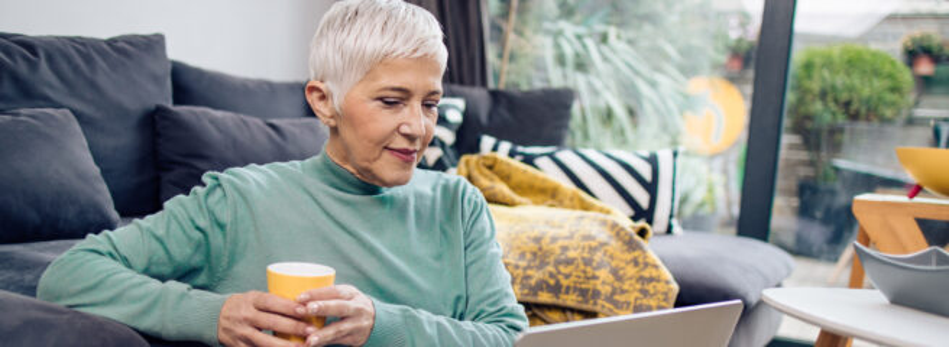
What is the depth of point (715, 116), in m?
2.885
